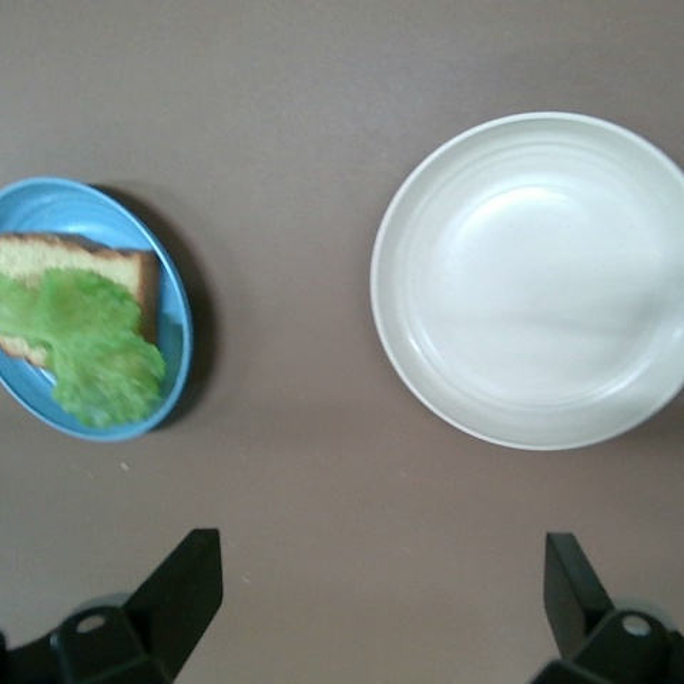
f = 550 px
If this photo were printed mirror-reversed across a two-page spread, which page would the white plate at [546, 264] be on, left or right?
left
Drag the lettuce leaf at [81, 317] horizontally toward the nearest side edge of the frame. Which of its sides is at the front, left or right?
left
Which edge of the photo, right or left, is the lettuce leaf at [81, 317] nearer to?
left
